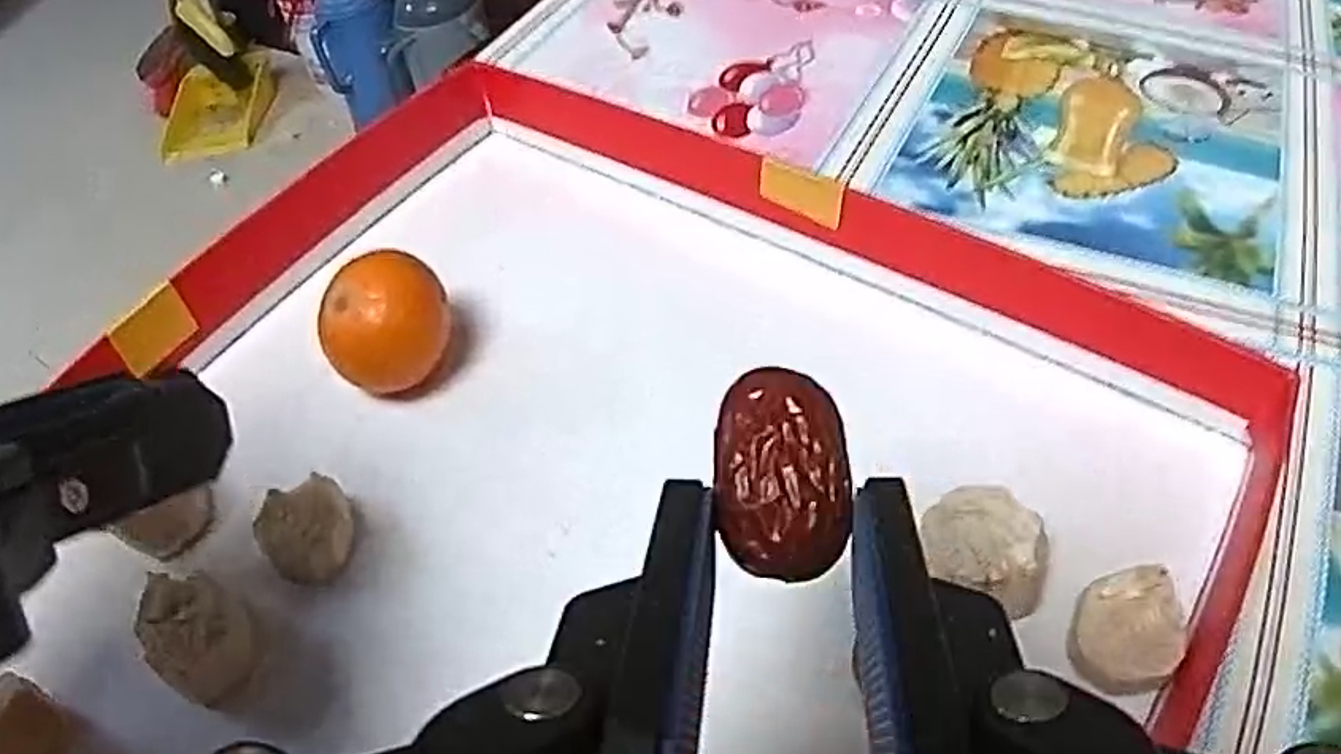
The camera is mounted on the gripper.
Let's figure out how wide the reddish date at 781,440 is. About 17 mm.
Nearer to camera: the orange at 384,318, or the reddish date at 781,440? The reddish date.
